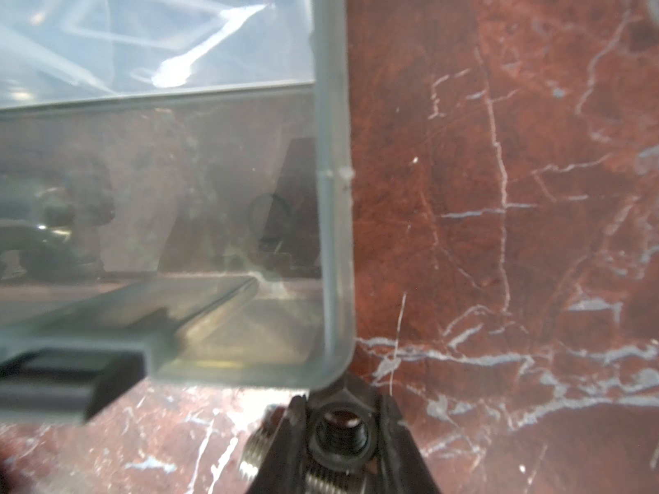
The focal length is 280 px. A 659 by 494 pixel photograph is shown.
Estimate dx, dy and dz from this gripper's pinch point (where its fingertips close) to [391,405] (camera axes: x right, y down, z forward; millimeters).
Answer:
(17, -5, -9)

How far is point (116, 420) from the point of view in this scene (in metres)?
0.11

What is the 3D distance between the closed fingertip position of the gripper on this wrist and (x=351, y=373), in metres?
0.01

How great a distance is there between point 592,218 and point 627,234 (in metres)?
0.01

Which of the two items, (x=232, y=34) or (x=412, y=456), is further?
(x=232, y=34)

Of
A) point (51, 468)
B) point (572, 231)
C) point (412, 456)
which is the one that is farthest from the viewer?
point (51, 468)

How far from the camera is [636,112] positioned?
8.0cm

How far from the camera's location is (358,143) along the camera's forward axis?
9.1 centimetres

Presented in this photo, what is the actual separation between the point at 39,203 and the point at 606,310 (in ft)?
0.65

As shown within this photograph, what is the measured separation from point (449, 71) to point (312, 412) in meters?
0.11

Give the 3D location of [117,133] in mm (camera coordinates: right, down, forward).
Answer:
(-73, -36, 98)

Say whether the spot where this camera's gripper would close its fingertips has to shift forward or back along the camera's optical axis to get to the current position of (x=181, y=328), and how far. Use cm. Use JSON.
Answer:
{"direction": "back", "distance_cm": 3.4}

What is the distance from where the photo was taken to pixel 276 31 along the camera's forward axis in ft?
0.28

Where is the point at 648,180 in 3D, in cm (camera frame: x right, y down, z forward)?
(9.7, -1.9, 8.1)

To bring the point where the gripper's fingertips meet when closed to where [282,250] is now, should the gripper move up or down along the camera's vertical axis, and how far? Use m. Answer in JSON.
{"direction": "up", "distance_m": 0.050}

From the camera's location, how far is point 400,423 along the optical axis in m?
0.08

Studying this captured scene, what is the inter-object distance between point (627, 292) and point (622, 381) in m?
0.03

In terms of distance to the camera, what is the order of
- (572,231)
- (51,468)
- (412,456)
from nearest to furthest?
1. (412,456)
2. (572,231)
3. (51,468)

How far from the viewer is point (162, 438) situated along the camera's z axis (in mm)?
113

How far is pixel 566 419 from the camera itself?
0.09 m

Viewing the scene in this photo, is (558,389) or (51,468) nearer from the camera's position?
(558,389)

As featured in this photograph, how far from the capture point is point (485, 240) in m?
0.09

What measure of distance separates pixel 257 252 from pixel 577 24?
11.7 cm

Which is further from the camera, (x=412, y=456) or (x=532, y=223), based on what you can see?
(x=532, y=223)

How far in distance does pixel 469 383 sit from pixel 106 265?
137 millimetres

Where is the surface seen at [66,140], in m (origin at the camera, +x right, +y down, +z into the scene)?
(-0.092, -0.035, 0.101)

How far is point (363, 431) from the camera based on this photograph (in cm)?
8.7
